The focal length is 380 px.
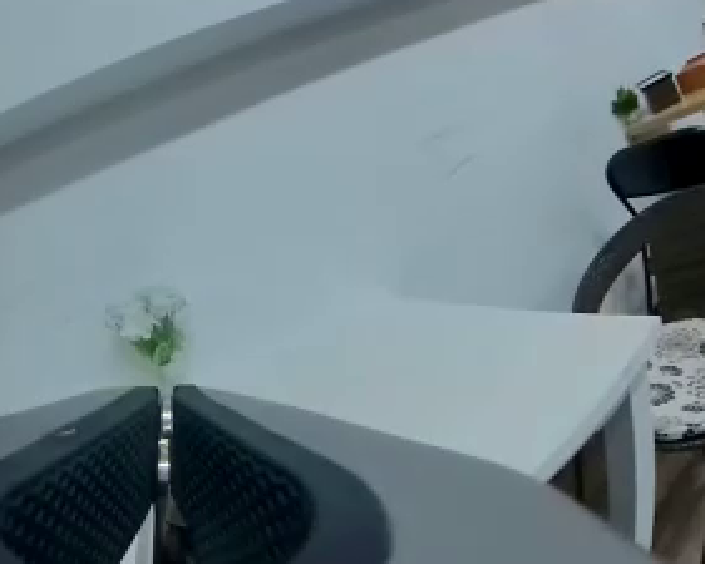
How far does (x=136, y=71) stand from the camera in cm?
65.1

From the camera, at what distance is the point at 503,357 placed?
0.585 m

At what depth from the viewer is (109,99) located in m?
0.692

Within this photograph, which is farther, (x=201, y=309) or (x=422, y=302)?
(x=422, y=302)

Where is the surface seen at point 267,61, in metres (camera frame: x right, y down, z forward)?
(-0.184, -0.571, 0.876)

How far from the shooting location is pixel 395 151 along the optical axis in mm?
1028

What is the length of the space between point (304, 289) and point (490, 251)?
1.859 feet

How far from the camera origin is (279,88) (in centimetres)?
88.9

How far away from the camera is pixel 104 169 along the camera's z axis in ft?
2.304

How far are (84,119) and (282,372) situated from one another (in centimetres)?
75.9

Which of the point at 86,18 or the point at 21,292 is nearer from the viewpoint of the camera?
the point at 86,18

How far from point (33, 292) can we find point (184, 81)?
64.3 centimetres

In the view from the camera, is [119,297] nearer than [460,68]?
Yes

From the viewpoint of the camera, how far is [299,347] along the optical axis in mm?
914

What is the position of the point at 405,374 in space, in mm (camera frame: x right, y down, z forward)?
(87, 148, 660)

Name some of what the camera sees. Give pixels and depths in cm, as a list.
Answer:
- flowers (156, 327): 64.6 cm

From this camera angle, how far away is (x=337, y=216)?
0.952m

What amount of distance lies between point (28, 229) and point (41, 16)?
0.507 m
